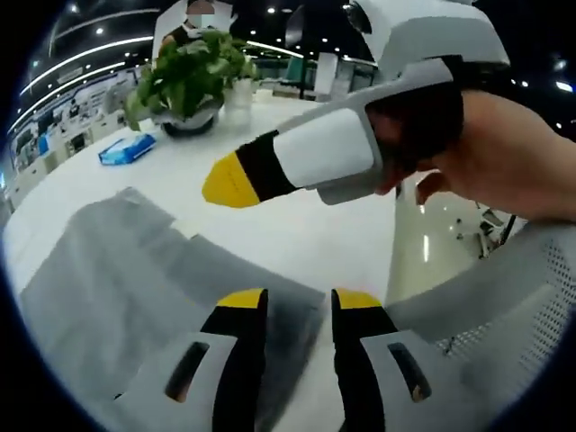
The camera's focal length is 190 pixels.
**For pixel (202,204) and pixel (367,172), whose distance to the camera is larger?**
pixel (202,204)

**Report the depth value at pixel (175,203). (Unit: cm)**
22.2

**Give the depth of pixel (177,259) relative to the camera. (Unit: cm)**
15.7

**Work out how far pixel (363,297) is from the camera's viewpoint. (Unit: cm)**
9.4

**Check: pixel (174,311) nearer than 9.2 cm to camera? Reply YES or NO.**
NO.

